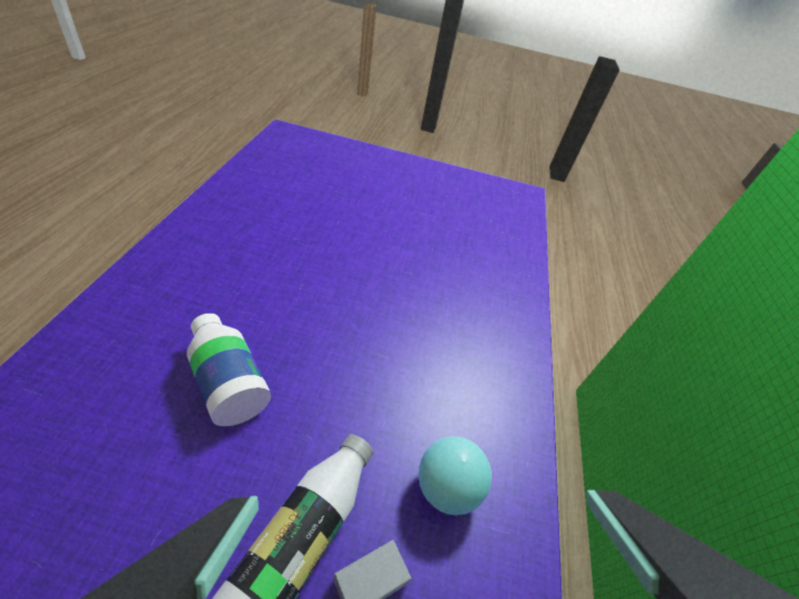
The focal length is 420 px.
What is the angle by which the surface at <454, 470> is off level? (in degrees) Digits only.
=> 23
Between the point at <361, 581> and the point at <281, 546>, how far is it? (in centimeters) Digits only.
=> 7
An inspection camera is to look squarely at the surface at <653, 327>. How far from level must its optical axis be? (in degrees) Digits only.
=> 0
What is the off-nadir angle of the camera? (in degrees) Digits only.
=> 44
